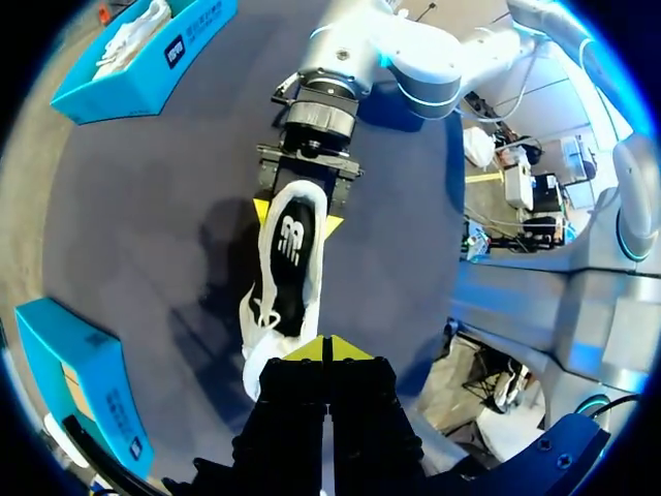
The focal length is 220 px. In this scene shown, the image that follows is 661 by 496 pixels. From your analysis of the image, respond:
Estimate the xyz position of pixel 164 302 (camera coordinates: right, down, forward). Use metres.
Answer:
(-0.255, 0.076, 0.263)

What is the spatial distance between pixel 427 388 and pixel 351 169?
6.016 feet

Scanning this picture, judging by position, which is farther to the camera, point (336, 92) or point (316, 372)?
point (336, 92)

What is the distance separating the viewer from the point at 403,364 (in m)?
0.383

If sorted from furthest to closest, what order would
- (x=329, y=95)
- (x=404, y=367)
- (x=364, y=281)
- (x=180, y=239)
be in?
1. (x=404, y=367)
2. (x=364, y=281)
3. (x=180, y=239)
4. (x=329, y=95)

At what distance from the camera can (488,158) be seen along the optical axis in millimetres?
1310

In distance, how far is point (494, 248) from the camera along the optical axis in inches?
40.29

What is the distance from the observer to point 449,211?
401 mm

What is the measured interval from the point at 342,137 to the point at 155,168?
0.983ft

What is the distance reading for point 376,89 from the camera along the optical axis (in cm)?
34.8

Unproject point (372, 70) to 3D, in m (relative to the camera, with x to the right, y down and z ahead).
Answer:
(0.054, -0.226, 0.197)

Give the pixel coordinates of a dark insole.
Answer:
(291,248)

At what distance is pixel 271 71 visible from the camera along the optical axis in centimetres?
29.0

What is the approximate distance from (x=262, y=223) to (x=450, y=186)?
0.387m

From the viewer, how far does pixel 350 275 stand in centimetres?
34.4

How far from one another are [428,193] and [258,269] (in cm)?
33.5

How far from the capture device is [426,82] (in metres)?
0.195

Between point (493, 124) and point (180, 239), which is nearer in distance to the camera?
point (180, 239)
